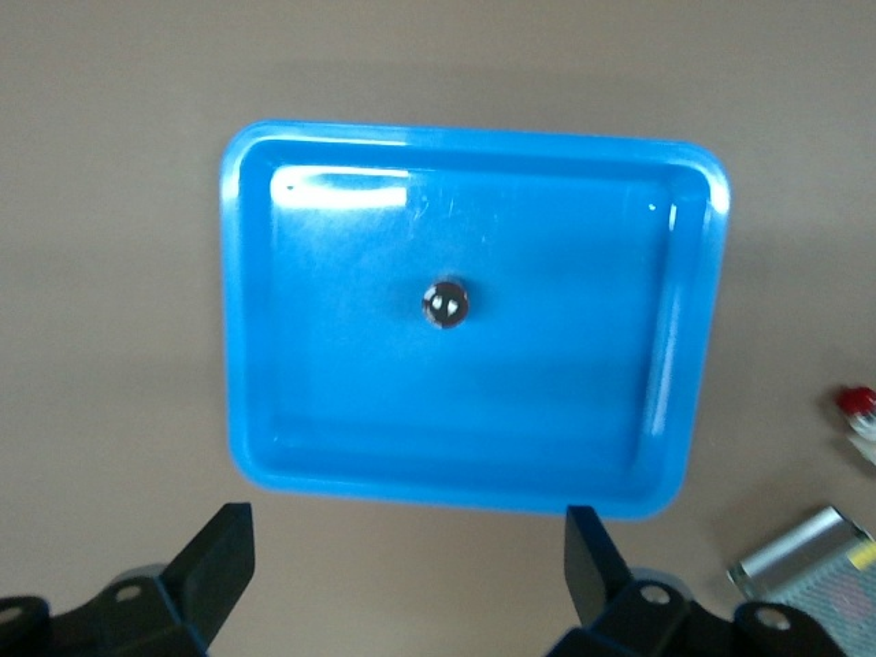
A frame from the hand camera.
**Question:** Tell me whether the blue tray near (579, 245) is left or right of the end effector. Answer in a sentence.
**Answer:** Aligning the TCP with the blue tray near (579, 245) requires a shift to the right.

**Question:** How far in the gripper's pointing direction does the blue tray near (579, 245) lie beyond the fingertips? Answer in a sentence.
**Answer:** The approach-axis offset between the TCP and the blue tray near (579, 245) is 22.4 centimeters.

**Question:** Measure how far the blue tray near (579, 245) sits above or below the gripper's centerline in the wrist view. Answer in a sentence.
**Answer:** On the wrist cam picture, the blue tray near (579, 245) is away from where the fingers aim, vertically, by 10.6 centimeters up.

